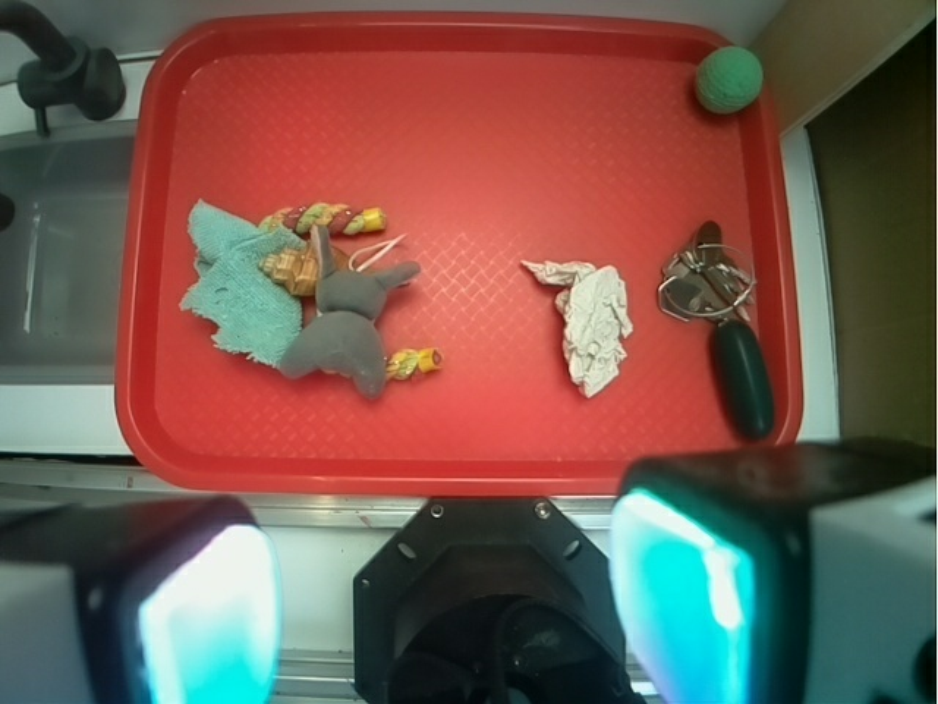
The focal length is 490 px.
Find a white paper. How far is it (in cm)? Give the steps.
Pixel: (591, 301)
Edges: (568, 263), (616, 375)
Size in pixels = sqrt((616 - 568)^2 + (375 - 263)^2) = 122 px
Real size: about 6.8 cm
Depth = focal length * real size / size in pixels = 490 * 6.8 / 122 = 27.3 cm
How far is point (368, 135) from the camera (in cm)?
29.5
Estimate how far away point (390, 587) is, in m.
0.251
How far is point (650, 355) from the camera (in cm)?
29.2
